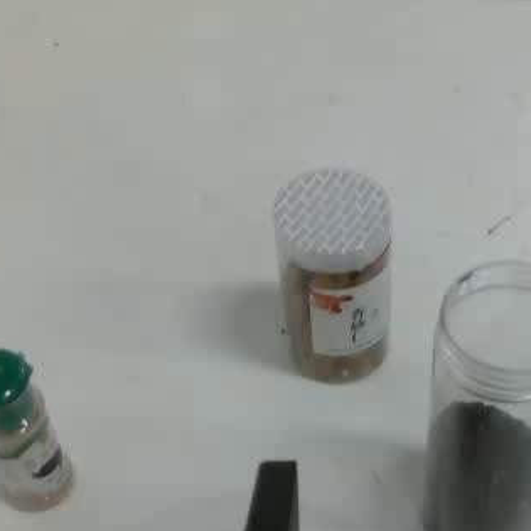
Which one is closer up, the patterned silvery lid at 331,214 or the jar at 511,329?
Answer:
Looks like the jar.
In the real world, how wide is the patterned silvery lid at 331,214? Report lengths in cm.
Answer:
6.0 cm or so.
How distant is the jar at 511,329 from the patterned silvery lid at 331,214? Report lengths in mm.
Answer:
I'd say 149 mm.
